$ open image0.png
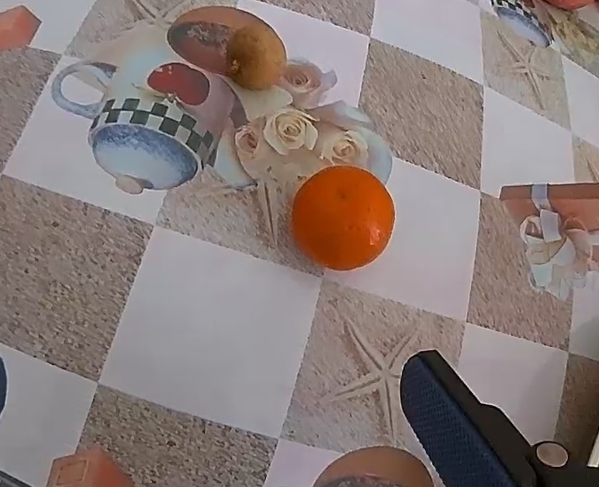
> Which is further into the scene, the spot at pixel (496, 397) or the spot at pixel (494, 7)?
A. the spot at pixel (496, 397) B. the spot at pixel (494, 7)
B
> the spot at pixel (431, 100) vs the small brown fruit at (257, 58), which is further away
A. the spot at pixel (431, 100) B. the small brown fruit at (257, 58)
A
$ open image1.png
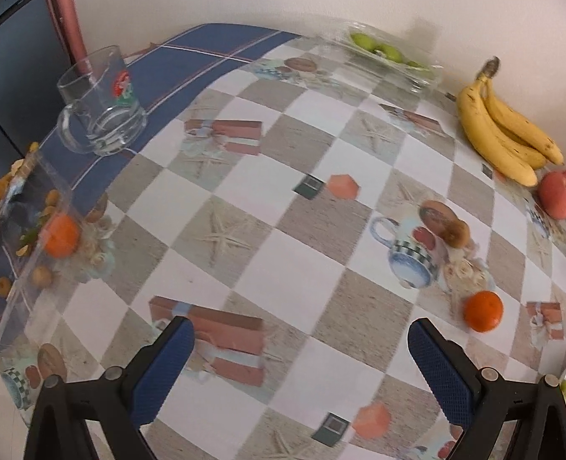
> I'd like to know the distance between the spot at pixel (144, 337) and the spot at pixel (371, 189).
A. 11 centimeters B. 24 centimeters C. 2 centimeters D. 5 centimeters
B
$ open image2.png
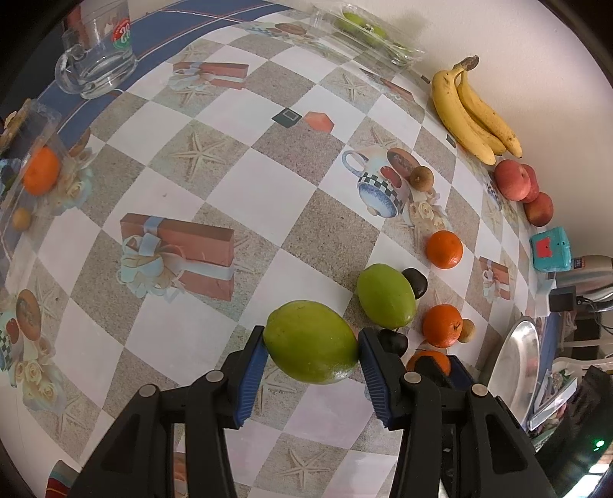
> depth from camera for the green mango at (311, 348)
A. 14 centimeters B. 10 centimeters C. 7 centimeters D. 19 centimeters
B
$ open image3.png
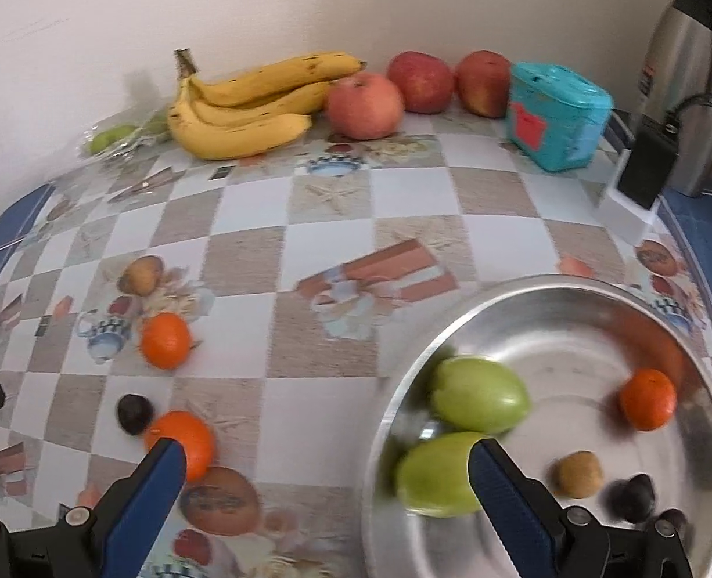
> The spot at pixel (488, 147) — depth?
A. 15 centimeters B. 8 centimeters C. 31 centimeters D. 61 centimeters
C
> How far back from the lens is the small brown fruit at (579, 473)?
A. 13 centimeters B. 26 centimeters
A
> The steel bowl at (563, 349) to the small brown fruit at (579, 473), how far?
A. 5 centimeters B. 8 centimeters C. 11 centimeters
B
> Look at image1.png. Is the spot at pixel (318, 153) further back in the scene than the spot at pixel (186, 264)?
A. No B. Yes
B
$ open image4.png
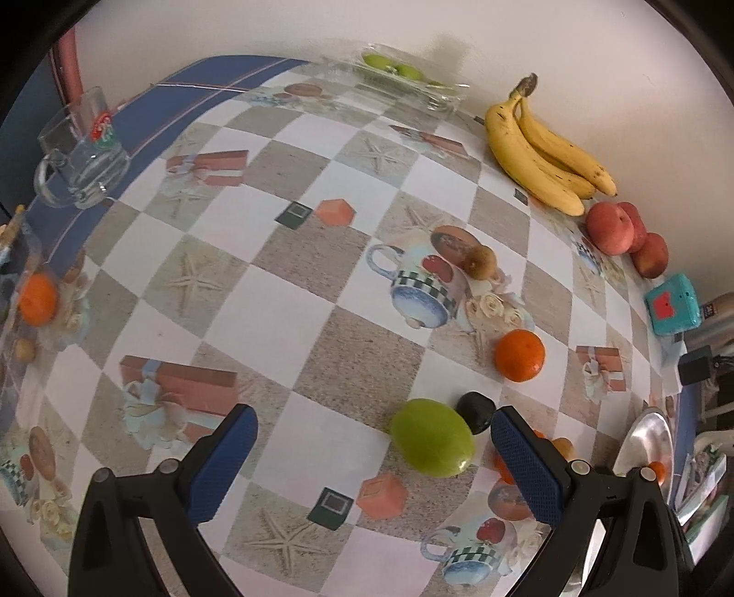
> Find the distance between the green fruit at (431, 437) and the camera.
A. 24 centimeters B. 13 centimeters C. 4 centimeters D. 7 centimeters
B
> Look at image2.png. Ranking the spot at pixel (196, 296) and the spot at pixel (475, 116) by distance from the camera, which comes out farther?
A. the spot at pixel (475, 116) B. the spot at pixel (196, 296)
A
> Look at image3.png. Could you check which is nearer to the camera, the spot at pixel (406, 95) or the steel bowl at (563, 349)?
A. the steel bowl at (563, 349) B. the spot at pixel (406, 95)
A
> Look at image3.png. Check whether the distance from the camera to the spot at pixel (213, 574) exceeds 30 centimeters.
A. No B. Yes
A
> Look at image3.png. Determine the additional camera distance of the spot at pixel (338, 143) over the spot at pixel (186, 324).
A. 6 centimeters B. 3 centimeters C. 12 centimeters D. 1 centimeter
C
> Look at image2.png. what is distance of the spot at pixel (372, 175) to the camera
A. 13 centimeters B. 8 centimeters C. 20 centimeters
C
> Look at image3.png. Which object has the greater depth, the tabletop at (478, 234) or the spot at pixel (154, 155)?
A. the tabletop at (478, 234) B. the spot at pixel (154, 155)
B
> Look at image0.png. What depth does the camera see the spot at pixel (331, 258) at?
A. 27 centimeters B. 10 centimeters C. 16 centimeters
C
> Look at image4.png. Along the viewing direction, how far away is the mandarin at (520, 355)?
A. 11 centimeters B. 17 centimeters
B
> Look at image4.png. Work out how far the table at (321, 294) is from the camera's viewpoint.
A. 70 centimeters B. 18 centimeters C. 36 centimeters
B
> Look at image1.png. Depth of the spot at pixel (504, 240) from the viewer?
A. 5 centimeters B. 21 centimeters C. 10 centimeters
B
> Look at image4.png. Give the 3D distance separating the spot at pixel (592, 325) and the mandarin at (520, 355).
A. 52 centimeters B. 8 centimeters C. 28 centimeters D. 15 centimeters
D
